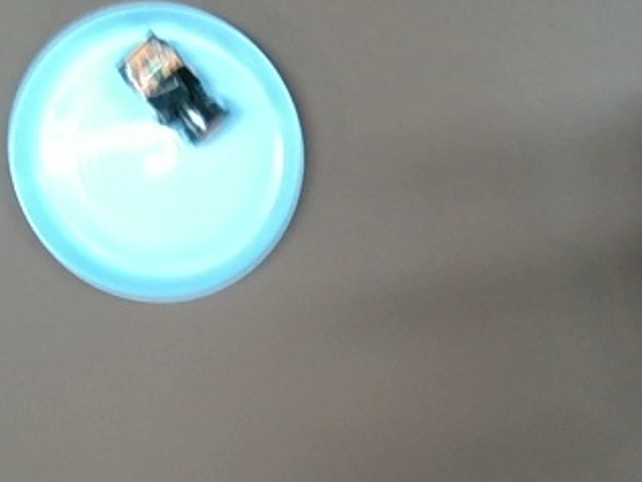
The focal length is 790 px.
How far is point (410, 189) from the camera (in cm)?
52.5
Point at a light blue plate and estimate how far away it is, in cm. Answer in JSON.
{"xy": [148, 213], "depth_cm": 51.2}
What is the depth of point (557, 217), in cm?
53.3
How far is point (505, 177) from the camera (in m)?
0.527
